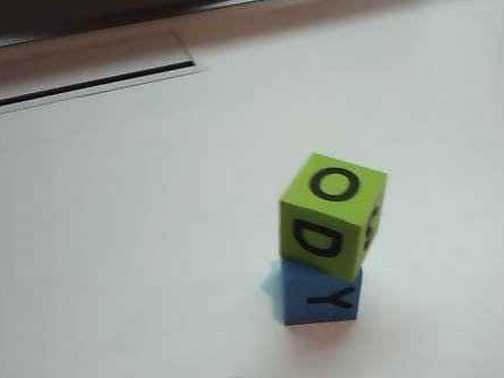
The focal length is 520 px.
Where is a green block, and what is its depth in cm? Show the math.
Pixel: (332, 200)
Opposite edges: (312, 265), (346, 162)
Size in pixels = √((346 - 312)² + (265 - 162)²) = 108 px
Real size ≈ 6.7 cm
Distance = focal length · real size / size in pixels = 520 · 6.7 / 108 = 32.3 cm
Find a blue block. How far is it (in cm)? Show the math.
Pixel: (317, 297)
Opposite edges: (282, 291), (359, 291)
Size in pixels = 359 - 282 = 77 px
Real size ≈ 5.0 cm
Distance = focal length · real size / size in pixels = 520 · 5.0 / 77 = 33.8 cm
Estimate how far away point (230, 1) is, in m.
0.75
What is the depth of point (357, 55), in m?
0.63
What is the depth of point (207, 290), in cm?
37.6
